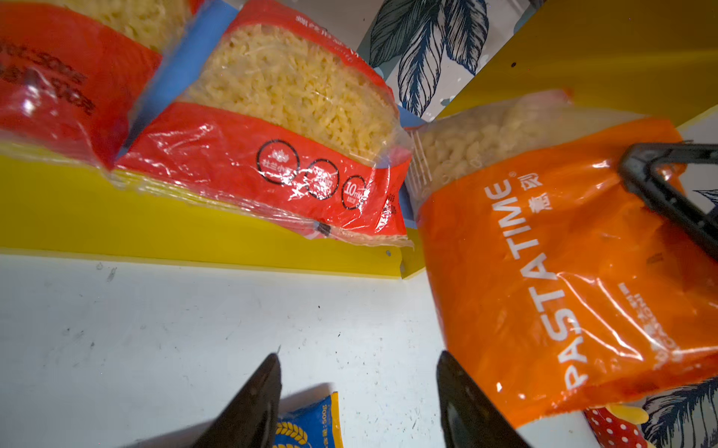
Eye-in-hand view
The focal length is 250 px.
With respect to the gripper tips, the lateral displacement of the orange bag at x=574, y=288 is 12.3 cm to the right.
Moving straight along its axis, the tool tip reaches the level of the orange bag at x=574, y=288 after 4.9 cm.
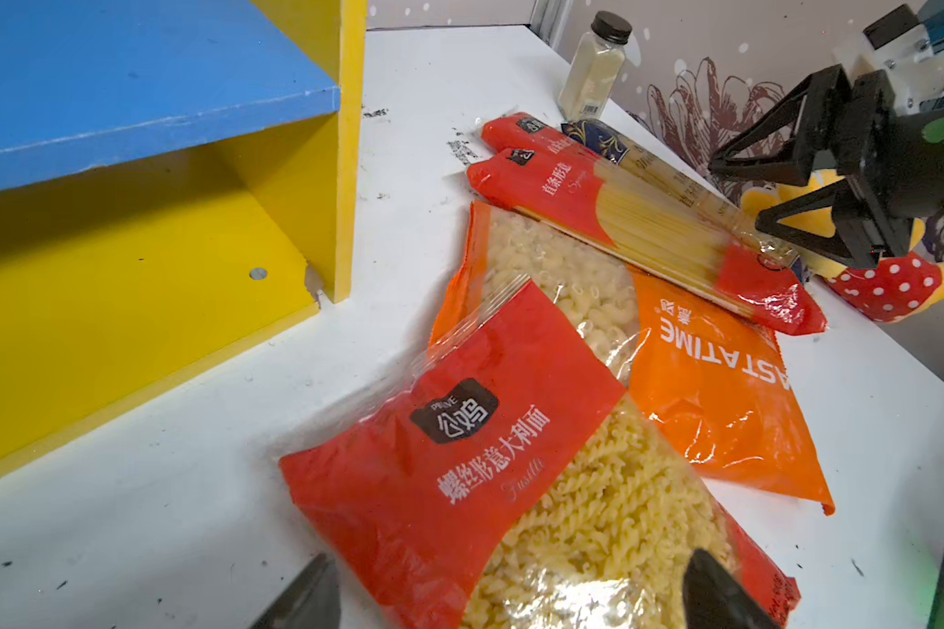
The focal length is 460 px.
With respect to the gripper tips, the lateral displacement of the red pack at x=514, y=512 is 0.2 cm to the right.
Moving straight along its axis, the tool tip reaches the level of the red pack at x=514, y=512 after 8.4 cm.
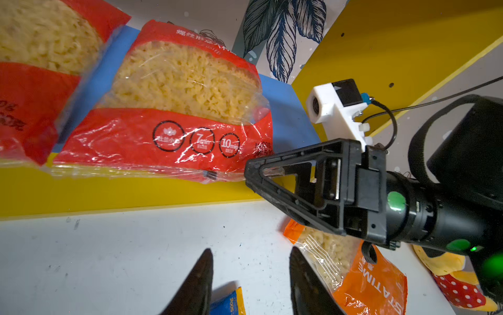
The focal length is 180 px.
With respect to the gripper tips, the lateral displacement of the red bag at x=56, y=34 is 15.8 cm to the left.
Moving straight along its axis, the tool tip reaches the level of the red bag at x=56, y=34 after 10.7 cm.
